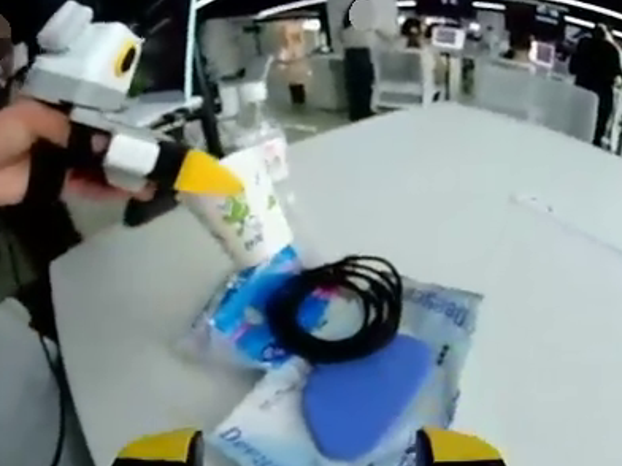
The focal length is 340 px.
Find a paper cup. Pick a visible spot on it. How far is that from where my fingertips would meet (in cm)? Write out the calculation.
Where the fingertips would meet: at (327, 418), depth ≈ 12.8 cm
Paper cup: at (248, 224), depth ≈ 24.2 cm
Forward = object depth − fingertip depth = 24.2 − 12.8 = 11.4 cm
Right of the fingertips ≈ -4.9 cm
Down from the fingertips ≈ -9.8 cm
Straight-line distance = √(forward² + right² + down²) = √(11.4² + (-4.9)² + (-9.8)²) = 15.8 cm
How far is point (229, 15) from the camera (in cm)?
380.8
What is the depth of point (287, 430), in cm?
20.7
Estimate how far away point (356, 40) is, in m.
2.735
